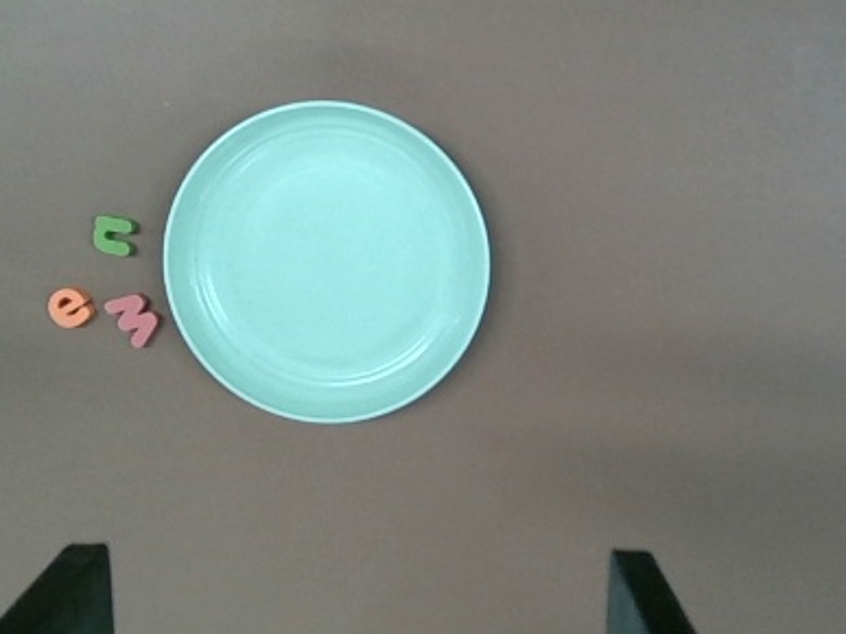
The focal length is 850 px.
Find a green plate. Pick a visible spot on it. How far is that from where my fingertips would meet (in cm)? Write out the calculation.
Where the fingertips would meet: at (367, 568), depth ≈ 16.4 cm
Green plate: at (326, 263), depth ≈ 53.3 cm
Forward = object depth − fingertip depth = 53.3 − 16.4 = 36.9 cm
Right of the fingertips ≈ -5.0 cm
Down from the fingertips ≈ -5.8 cm
Distance = √(forward² + right² + down²) = √(36.9² + (-5.0)² + (-5.8)²) = 37.7 cm
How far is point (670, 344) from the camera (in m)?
0.539
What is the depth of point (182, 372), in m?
0.556
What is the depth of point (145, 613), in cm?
58.6
